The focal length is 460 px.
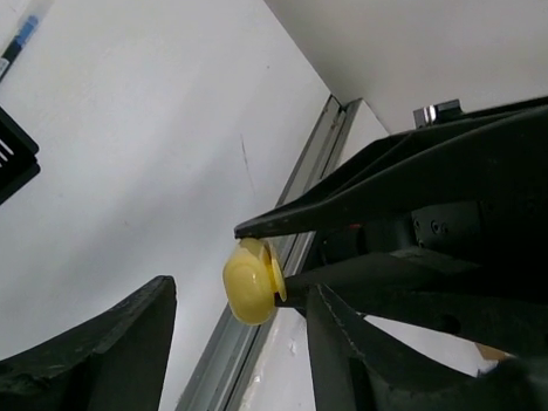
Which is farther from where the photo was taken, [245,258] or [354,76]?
[354,76]

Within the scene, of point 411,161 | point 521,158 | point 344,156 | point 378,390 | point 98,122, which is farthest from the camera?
point 344,156

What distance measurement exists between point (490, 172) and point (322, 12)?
0.629 m

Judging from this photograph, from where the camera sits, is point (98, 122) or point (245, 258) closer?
point (245, 258)

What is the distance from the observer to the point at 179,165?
48.0cm

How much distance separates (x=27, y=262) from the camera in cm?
34.9

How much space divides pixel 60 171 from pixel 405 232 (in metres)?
0.306

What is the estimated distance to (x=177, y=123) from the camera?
49.1cm

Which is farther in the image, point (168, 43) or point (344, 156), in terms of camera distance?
point (344, 156)

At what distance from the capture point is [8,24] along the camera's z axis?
387mm

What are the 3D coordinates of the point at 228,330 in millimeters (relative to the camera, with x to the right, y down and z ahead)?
(-48, 132, 475)

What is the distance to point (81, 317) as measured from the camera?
1.208 ft

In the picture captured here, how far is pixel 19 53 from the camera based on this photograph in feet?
1.259

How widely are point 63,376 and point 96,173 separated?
0.370m

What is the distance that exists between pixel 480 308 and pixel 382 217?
40mm

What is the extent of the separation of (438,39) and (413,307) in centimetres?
60.0

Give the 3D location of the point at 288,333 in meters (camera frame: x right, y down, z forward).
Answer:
(0.017, 0.148, 0.525)

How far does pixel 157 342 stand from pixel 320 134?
1.963 feet

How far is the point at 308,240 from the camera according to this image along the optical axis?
0.593 m

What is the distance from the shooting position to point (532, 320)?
12.4cm

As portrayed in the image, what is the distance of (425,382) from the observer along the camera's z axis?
0.222ft

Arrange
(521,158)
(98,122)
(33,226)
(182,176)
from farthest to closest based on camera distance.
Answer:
(182,176) > (98,122) > (33,226) > (521,158)

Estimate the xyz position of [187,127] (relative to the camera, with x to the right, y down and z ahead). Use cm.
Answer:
(-9.3, -8.4, 50.0)
